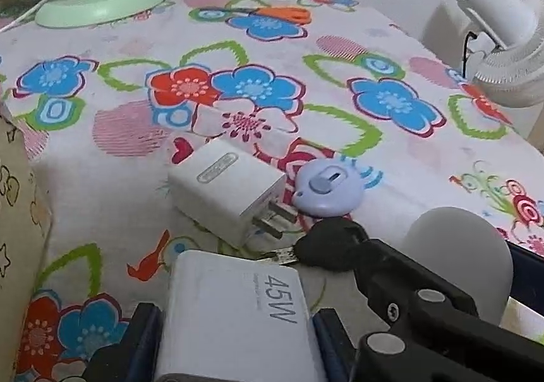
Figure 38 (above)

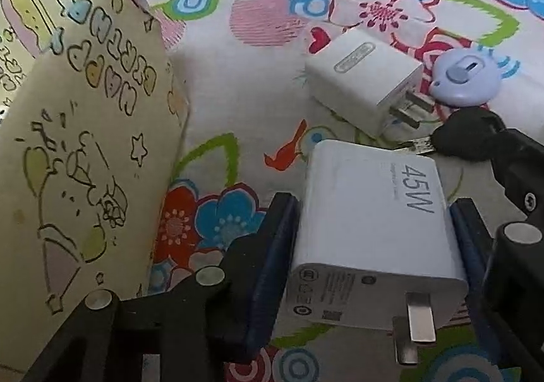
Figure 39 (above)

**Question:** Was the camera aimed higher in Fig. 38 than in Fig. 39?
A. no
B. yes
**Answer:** B

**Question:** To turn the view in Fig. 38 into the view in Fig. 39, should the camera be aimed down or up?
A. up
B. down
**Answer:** B

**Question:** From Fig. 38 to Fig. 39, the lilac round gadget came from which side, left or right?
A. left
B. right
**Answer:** A

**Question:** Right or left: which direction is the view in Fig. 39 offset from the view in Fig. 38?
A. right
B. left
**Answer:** B

